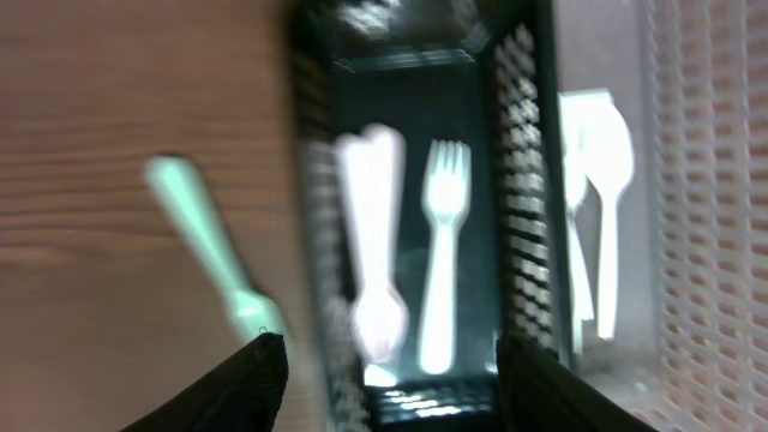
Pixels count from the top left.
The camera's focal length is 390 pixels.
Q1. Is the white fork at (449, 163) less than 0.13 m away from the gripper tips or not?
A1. no

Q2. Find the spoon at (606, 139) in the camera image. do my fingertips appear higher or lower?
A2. In the camera image, the fingertips appear lower than the spoon at (606, 139).

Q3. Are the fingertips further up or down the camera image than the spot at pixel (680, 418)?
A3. In the camera image, the fingertips appear further up.

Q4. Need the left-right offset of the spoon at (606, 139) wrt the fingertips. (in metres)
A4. 0.154 m right.

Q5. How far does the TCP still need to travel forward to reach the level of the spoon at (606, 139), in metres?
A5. 0.195 m from the fingertips.

